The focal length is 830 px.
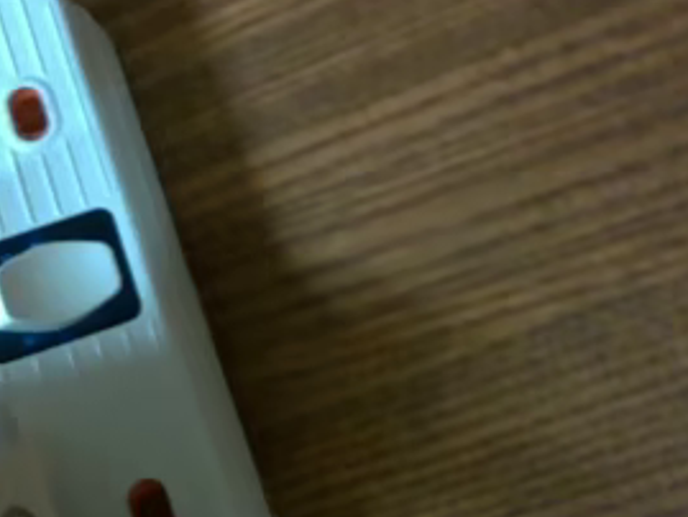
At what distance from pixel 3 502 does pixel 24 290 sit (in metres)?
0.033

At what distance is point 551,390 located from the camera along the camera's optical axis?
0.111 meters

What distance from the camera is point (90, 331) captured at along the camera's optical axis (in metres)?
0.100

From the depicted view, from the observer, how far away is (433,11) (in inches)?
4.66

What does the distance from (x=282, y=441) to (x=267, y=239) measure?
0.029m

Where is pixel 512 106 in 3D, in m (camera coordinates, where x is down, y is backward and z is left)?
(-0.020, -0.116, -0.021)

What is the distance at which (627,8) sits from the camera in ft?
0.376

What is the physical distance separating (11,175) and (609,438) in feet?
0.271

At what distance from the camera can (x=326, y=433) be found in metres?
0.115

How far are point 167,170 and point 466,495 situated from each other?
62 millimetres

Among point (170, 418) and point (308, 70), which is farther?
point (308, 70)

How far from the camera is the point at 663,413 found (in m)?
0.109

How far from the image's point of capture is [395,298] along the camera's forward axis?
115mm

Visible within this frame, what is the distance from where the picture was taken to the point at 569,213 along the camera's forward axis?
11.3 centimetres

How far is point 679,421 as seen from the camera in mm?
109

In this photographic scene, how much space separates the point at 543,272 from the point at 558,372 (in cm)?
1.3

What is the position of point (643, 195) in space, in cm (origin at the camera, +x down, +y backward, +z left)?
(-0.7, -11.2, -3.6)

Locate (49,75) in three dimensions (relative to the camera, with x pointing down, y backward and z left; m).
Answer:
(-0.025, -0.107, 0.039)
